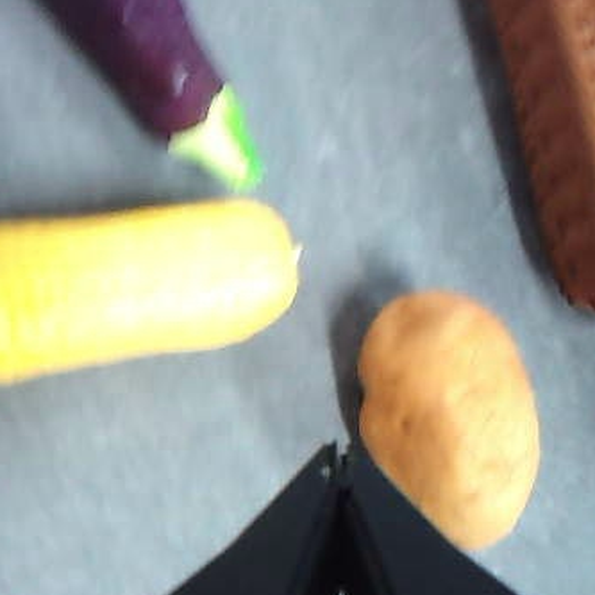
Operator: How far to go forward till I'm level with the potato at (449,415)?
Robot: 12.5cm or so.
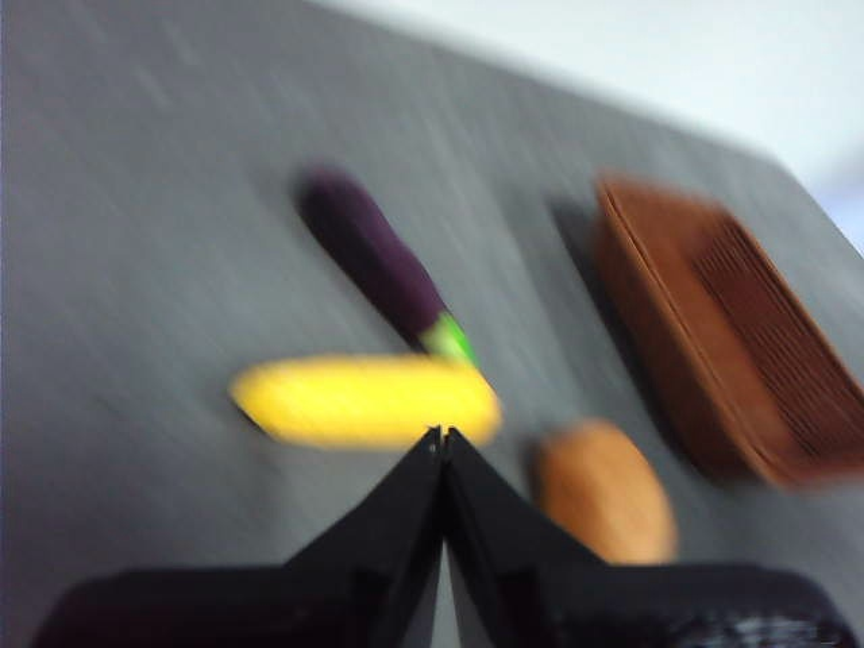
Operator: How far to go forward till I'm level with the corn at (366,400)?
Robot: 14.6cm or so.
